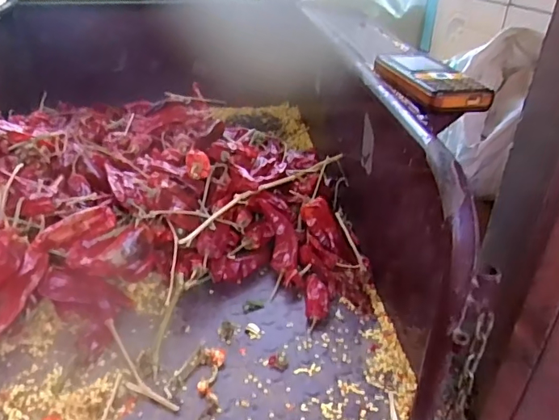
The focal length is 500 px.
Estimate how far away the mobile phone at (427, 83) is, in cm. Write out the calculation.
Edges: (379, 55), (486, 111)
Actual size across the view ≈ 11.0 cm
Size in the image = √((486 − 379)² + (111 − 55)²) = 121 px
Distance = focal length × actual size ÷ size in the image = 500 × 11.0 ÷ 121 = 45.5 cm
